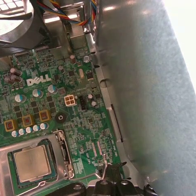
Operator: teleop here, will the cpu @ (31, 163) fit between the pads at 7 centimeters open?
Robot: yes
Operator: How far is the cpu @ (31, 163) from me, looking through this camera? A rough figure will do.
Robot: 16 centimeters
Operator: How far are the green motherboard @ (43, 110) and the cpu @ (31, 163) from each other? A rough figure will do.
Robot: 5 centimeters
